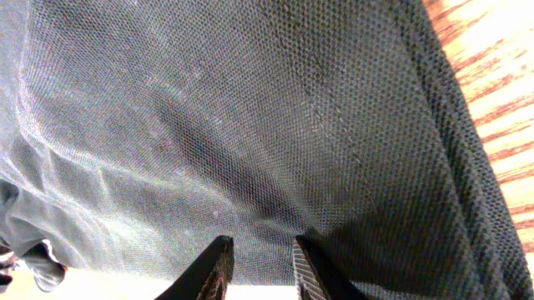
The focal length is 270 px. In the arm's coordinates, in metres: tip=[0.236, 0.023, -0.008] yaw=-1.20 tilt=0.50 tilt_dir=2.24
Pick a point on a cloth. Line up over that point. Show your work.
Cloth: at (256, 121)
Where the gripper would land: (269, 239)
Error right in the image ~ -0.003 m
Error up in the image ~ 0.048 m
Image right, in the arm's axes = (cos(yaw), sin(yaw)) = (cos(-1.20), sin(-1.20)) = (0.362, -0.932)
Image up, in the arm's axes = (-sin(yaw), cos(yaw)) = (0.932, 0.362)
Move = error right * image right + error up * image up = -0.003 * (0.362, -0.932) + 0.048 * (0.932, 0.362) = (0.044, 0.020) m
New position = tip + move = (0.236, 0.023) + (0.044, 0.020) = (0.280, 0.043) m
Distance to move = sqrt(0.044**2 + 0.020**2) = 0.048 m
Lined up to begin with (within 0.02 m)? 0.048 >= 0.02, so no
